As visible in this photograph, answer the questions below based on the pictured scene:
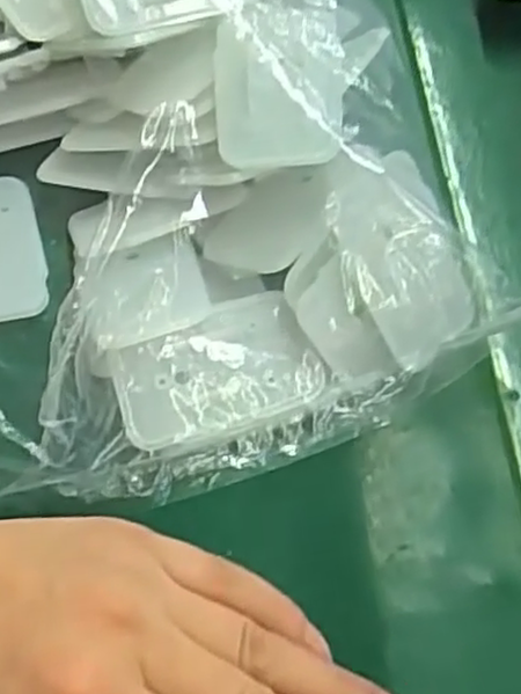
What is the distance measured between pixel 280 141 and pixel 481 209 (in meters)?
0.100

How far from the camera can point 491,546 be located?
0.868 feet

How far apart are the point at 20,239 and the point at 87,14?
8.8 centimetres

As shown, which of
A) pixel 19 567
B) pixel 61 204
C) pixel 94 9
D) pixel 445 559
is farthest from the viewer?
pixel 61 204

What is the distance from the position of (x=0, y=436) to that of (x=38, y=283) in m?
0.062

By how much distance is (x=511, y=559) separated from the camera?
264mm

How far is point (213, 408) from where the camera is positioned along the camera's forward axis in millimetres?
275

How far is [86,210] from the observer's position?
0.322m

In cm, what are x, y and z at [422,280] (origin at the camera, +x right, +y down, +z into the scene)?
(5.4, -2.2, 27.9)

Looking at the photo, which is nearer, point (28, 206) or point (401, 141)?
point (401, 141)

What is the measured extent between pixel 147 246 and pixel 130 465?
86 mm

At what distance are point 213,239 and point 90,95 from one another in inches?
3.13

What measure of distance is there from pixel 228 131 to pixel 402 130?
60 millimetres

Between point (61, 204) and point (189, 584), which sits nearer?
point (189, 584)

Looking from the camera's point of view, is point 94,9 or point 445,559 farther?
point 94,9

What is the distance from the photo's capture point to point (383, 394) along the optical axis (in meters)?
0.278

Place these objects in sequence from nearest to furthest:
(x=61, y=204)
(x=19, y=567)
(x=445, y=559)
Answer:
(x=19, y=567) < (x=445, y=559) < (x=61, y=204)

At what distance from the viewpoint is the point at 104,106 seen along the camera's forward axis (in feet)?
1.050

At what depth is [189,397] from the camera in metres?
0.276

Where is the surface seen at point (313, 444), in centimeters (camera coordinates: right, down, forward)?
(1.7, 3.2, 27.4)

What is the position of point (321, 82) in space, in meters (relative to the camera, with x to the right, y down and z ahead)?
(0.021, -0.090, 0.283)

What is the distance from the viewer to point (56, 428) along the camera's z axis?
245 mm

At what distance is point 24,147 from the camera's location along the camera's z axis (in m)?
0.342
